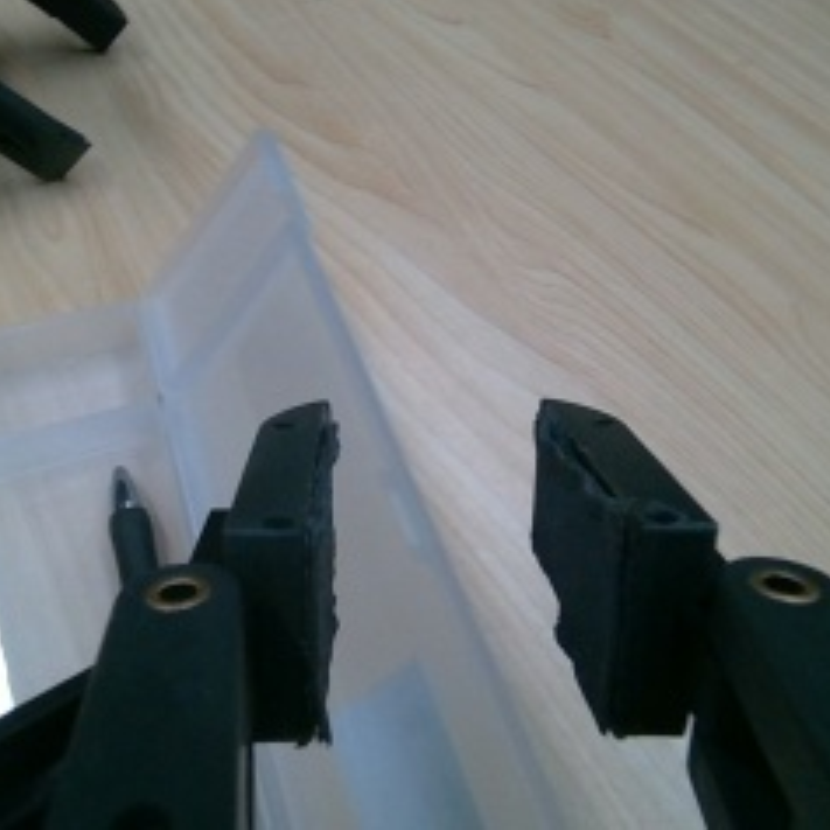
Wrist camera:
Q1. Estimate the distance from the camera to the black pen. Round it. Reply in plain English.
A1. 21 cm.

